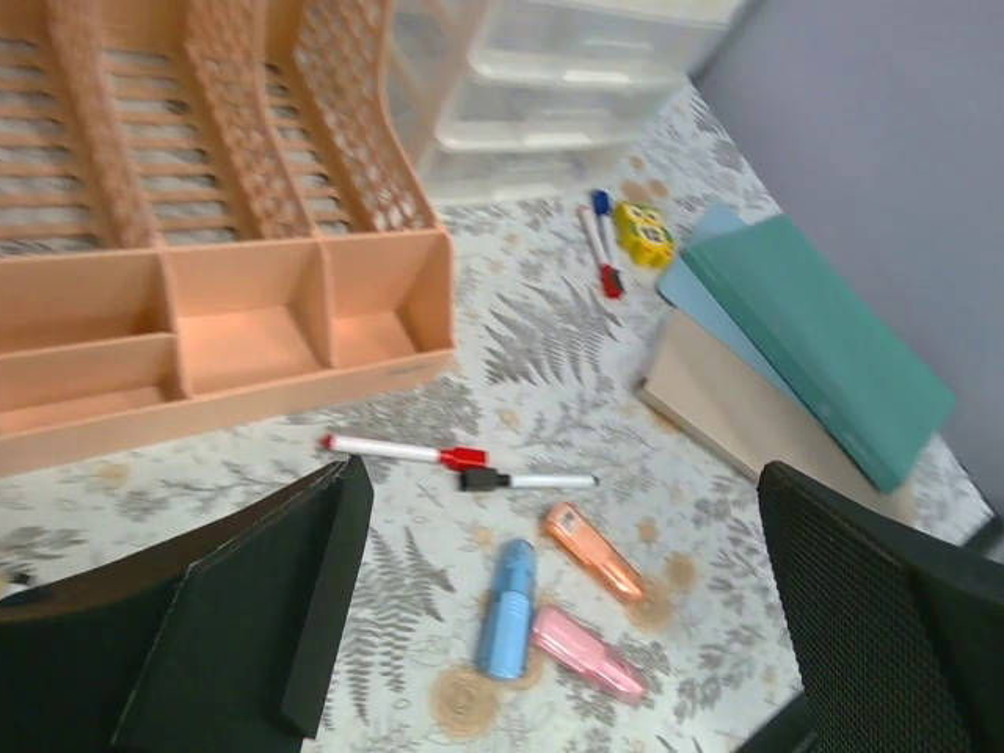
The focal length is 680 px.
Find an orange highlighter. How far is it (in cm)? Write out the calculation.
Pixel: (578, 537)
Edge pixels: (551, 510), (639, 598)
Apparent span = √((639 - 551)² + (598 - 510)²) = 124 px
True span ≈ 8.5 cm
Distance = focal length × true span / apparent span = 680 × 8.5 / 124 = 46.6 cm
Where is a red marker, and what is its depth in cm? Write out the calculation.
Pixel: (461, 458)
Edge pixels: (321, 446), (487, 461)
Apparent span = √((487 - 321)² + (461 - 446)²) = 167 px
True span ≈ 10.5 cm
Distance = focal length × true span / apparent span = 680 × 10.5 / 167 = 42.8 cm
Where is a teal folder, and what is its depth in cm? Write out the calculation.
Pixel: (863, 383)
Edge pixels: (733, 232), (922, 448)
Apparent span = √((922 - 733)² + (448 - 232)²) = 287 px
True span ≈ 29.9 cm
Distance = focal length × true span / apparent span = 680 × 29.9 / 287 = 70.8 cm
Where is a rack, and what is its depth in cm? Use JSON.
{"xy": [98, 98], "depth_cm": 40.7}
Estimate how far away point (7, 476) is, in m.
0.326
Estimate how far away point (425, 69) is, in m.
0.478
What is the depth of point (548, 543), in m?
0.455
